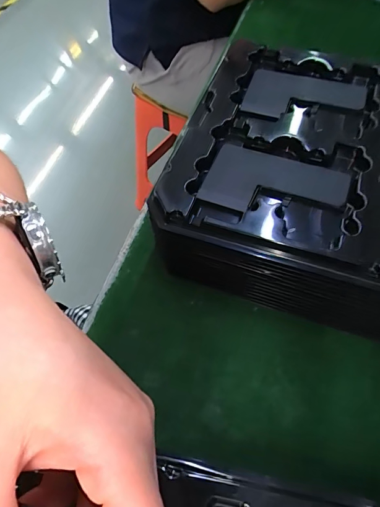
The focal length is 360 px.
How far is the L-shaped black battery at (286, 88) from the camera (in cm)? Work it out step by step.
Endpoints: (246, 89), (362, 108)
True size: about 9.7 cm
Size in pixels = sqrt((362 - 246)^2 + (108 - 89)^2) = 118 px
Depth = focal length * true size / size in pixels = 360 * 9.7 / 118 = 29.6 cm
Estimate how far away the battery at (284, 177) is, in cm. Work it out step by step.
Endpoints: (209, 170), (344, 204)
True size: about 9.7 cm
Size in pixels = sqrt((344 - 209)^2 + (204 - 170)^2) = 139 px
Depth = focal length * true size / size in pixels = 360 * 9.7 / 139 = 25.1 cm
